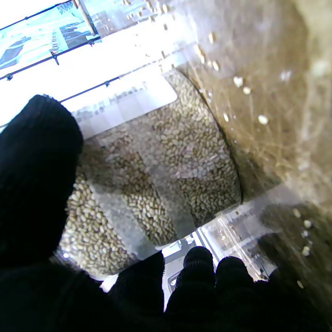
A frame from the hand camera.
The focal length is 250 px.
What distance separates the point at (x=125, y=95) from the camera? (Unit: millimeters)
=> Approximately 110 millimeters
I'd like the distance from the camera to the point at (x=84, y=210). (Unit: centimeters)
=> Approximately 9.8 centimeters
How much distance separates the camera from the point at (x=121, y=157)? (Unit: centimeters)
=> Approximately 9.8 centimeters
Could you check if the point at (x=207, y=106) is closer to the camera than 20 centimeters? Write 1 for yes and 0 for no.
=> 1
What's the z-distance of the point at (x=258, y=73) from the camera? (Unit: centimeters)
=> Approximately 5.9 centimeters
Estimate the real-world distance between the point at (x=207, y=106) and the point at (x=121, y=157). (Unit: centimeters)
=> Approximately 4.0 centimeters
